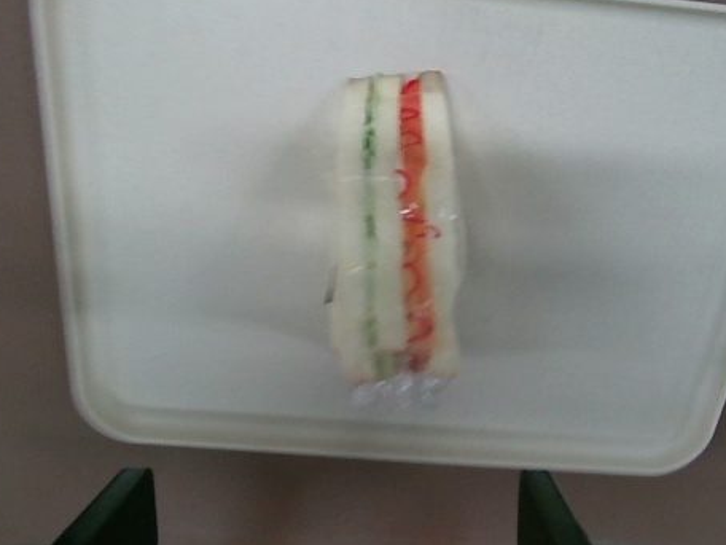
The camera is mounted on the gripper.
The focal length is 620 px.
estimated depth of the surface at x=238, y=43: 30 cm
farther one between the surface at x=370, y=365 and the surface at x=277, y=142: The surface at x=277, y=142
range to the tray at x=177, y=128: 31 cm
